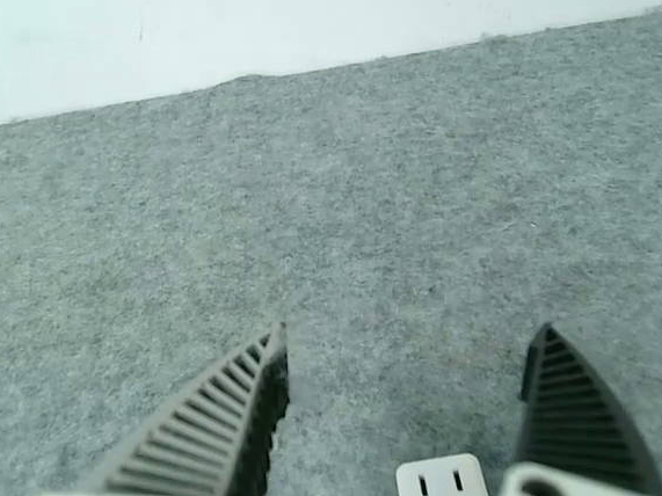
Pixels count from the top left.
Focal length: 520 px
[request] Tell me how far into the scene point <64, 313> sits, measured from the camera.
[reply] 26.0 centimetres.
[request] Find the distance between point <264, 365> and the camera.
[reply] 10.5 centimetres.
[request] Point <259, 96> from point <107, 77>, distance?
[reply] 12.5 centimetres.
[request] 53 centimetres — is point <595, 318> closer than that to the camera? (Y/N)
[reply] Y.
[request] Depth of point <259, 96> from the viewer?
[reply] 35.3 centimetres.
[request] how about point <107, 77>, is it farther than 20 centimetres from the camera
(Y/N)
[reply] Y.
